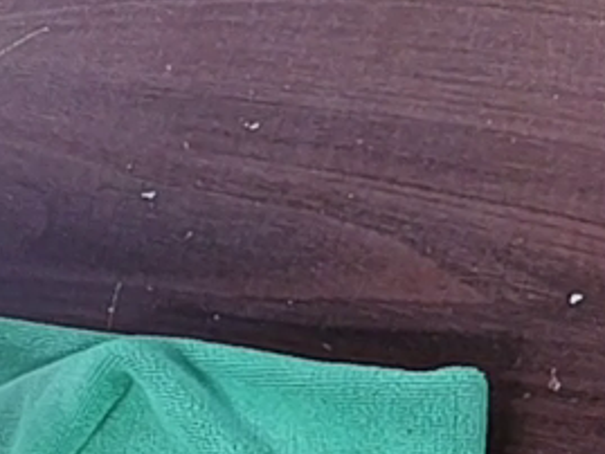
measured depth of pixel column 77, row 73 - 32.8 cm
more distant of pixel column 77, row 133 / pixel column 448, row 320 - pixel column 77, row 133
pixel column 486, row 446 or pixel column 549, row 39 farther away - pixel column 549, row 39
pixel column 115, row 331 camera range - 27.1 cm
